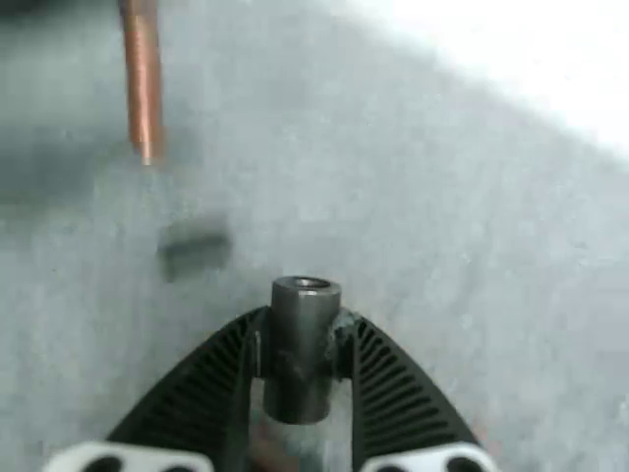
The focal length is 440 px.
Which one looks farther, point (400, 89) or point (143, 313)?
point (400, 89)

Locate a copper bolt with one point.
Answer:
[142,80]

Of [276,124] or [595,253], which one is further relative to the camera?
[276,124]

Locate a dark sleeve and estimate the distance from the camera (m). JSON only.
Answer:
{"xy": [304, 340], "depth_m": 0.120}

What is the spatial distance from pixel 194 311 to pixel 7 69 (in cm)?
24.1

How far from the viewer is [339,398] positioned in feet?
0.594

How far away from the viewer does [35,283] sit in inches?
7.73

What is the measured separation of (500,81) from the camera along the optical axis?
404 mm

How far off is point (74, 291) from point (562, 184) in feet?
1.034

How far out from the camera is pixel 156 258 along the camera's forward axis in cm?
21.7

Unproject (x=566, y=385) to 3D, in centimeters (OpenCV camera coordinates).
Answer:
(11.2, 6.9, 20.6)

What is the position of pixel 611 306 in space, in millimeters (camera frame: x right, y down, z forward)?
(159, 39, 247)

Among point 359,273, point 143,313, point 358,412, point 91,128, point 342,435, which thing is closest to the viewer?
point 358,412

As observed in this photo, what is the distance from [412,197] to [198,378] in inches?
8.39

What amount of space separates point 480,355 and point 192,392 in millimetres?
158

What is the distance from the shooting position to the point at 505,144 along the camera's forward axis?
34.8cm

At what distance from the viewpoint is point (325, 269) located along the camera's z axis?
22.9cm

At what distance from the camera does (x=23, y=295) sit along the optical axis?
192 mm

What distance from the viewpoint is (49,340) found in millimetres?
180
